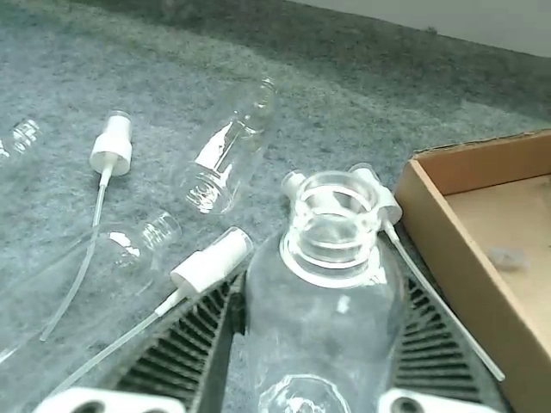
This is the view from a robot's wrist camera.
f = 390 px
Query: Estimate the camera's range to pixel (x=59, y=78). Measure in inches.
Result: The depth is 12.0 inches.
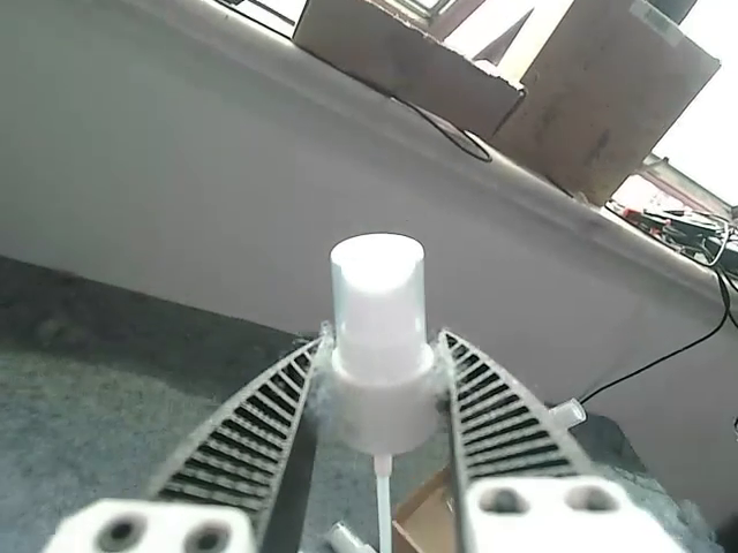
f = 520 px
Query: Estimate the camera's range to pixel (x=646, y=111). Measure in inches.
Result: The depth is 24.0 inches.
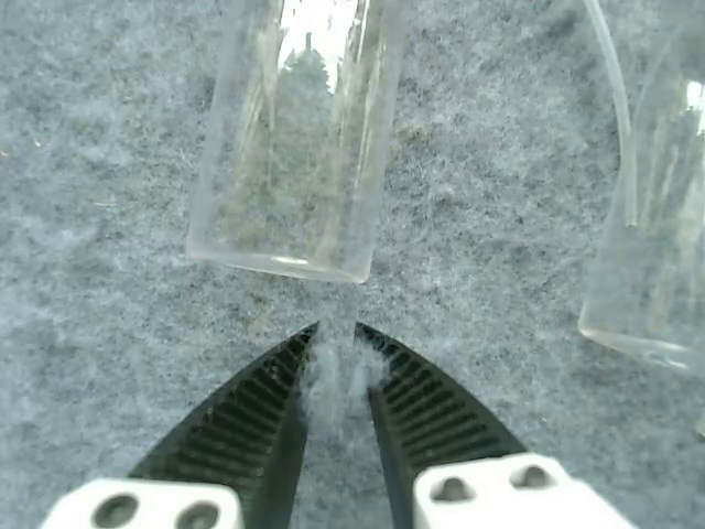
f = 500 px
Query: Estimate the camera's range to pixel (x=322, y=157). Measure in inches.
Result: The depth is 5.4 inches.
